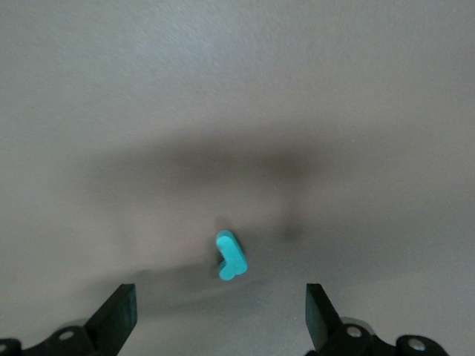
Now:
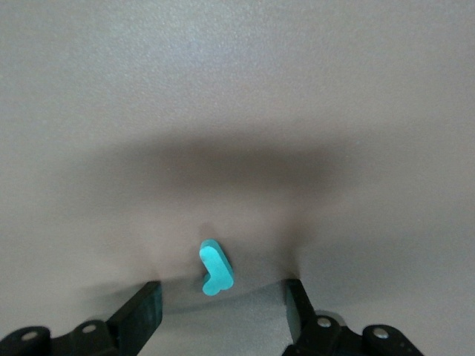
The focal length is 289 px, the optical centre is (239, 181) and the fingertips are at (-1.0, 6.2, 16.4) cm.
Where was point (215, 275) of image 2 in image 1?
[230, 261]
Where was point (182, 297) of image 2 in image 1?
[199, 282]
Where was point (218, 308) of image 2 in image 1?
[233, 292]
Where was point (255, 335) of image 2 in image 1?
[267, 316]
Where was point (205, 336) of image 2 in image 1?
[222, 318]
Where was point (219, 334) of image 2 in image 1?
[234, 316]
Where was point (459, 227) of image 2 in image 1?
[444, 212]
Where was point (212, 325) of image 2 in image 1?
[228, 307]
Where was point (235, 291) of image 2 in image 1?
[248, 276]
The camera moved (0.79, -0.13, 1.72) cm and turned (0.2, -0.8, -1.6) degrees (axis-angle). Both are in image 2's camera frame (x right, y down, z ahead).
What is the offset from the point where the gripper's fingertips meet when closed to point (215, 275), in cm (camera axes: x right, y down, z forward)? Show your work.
Same point in image 1: (230, 261)
Lens distortion: small
With the camera's turn undone = (230, 261) rotated by (-0.2, 0.8, 1.6) degrees = (232, 262)
Shift in x = 232 − 215 = 17 px
Pixels from centre = 232 − 239 = -7 px
Depth = (focal length × move right − pixels from centre × move ahead) ÷ shift = (289 × 0.79 − (-7) × 1.72) ÷ 17 = (228.31 − (-12.04)) ÷ 17 = 240.35 ÷ 17 = 14.1 cm
Right of the camera = (x − centre x) × depth ÷ focal length = (215 − 239) × 14.1 ÷ 289 = -1.2 cm
Down from the camera = (y − centre y) × depth ÷ focal length = (275 − 181) × 14.1 ÷ 289 = 4.6 cm
From the fingertips = (right, down, depth) − fingertips = (-1.2, 4.6, 14.1) − (-1.0, 6.2, 16.4) = (-0.2, -1.6, -2.3) cm
Between the fingers? no
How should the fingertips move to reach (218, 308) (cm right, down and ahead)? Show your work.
Same point in image 1: (233, 292)
Lens distortion: small
With the camera's turn undone = (233, 292) rotated by (-0.2, 0.8, 1.6) degrees = (234, 293)
Shift in x = 234 − 218 = 16 px
Pixels from centre = 234 − 239 = -5 px
Depth = (focal length × move right − pixels from centre × move ahead) ÷ shift = (289 × 0.79 − (-5) × 1.72) ÷ 16 = (228.31 − (-8.6)) ÷ 16 = 236.91 ÷ 16 = 14.8 cm
Right of the camera = (x − centre x) × depth ÷ focal length = (218 − 239) × 14.8 ÷ 289 = -1.1 cm
Down from the camera = (y − centre y) × depth ÷ focal length = (308 − 181) × 14.8 ÷ 289 = 6.5 cm
From the fingertips = (right, down, depth) − fingertips = (-1.1, 6.5, 14.8) − (-1.0, 6.2, 16.4) = (-0.1, 0.3, -1.6) cm
Between the fingers? yes
